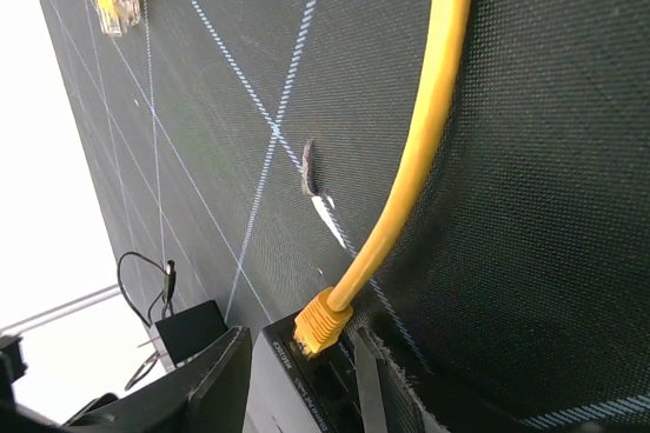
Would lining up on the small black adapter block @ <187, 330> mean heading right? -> no
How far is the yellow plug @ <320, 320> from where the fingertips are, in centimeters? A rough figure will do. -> approx 1 cm
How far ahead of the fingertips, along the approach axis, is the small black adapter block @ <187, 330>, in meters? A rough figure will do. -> Looks like 0.09 m.
